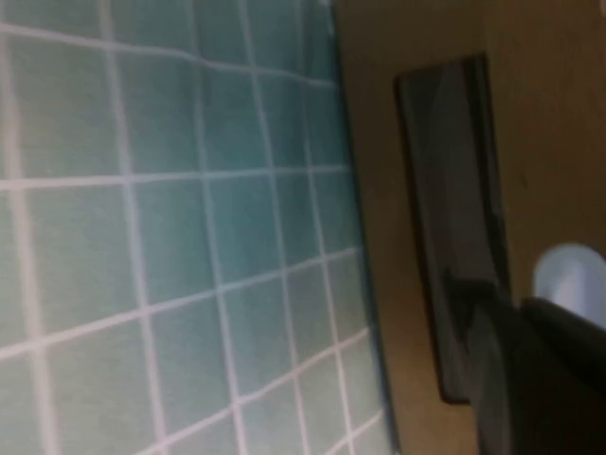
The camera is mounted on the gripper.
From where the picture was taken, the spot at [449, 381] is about 12 inches away.
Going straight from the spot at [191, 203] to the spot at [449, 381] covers 7 inches.
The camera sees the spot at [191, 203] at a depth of 10 inches.
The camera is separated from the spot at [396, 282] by 13 inches.
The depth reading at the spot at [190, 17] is 10 inches.
